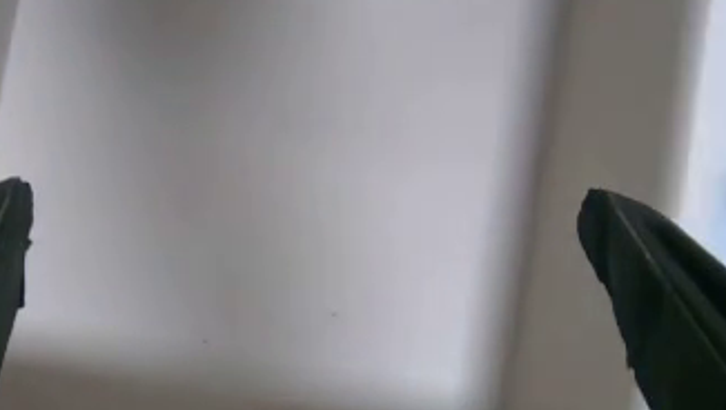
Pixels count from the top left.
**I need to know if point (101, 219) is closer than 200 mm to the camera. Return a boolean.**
False

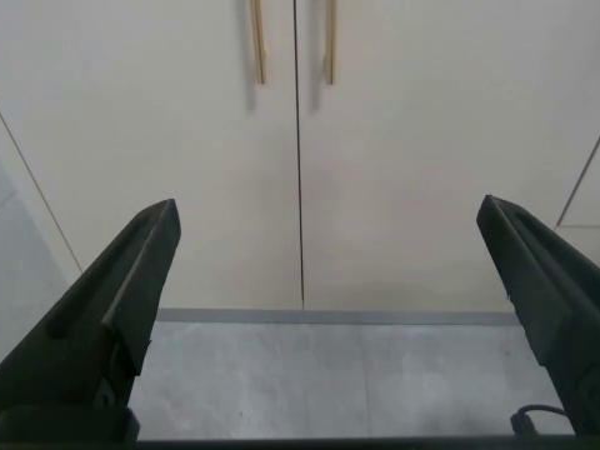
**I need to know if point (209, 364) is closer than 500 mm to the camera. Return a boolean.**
False

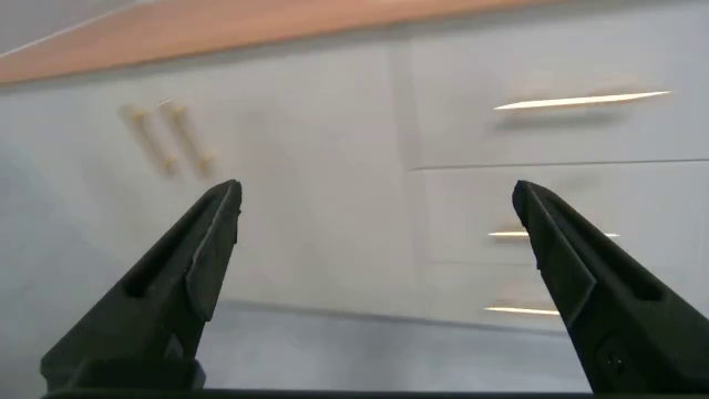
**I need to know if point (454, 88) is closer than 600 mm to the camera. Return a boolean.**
True

